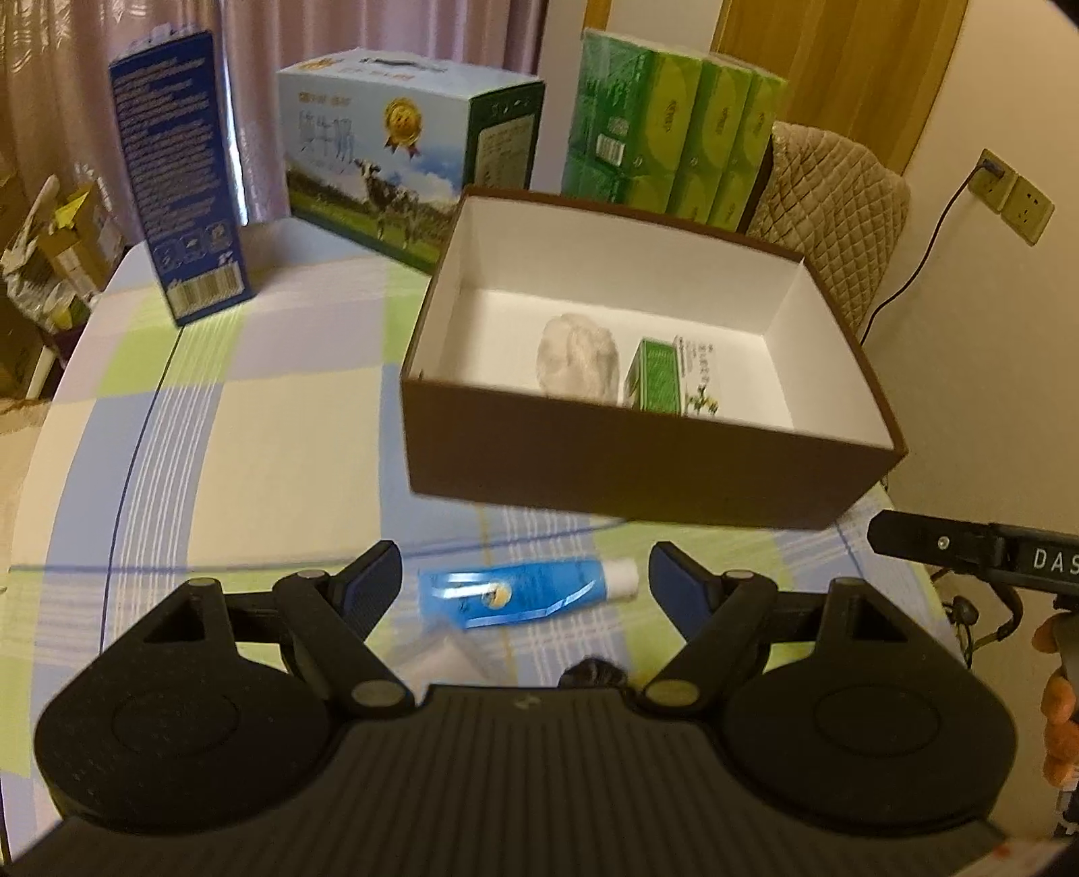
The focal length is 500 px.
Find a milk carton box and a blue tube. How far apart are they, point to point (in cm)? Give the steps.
Milk carton box: at (398, 148), depth ≈ 40.9 cm
Blue tube: at (527, 591), depth ≈ 30.8 cm
Gap across the image ≈ 38.4 cm
Depth gap = 40.9 − 30.8 = 10.1 cm
Distance = √(gap across the image² + depth gap²) = √(38.4² + 10.1²) = 39.7 cm
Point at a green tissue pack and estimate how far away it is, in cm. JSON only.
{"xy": [667, 141], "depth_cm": 42.4}
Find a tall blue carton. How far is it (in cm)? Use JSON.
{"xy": [181, 181], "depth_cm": 31.6}
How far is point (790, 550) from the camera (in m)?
0.358
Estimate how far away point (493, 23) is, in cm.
98.0
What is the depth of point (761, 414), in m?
0.445
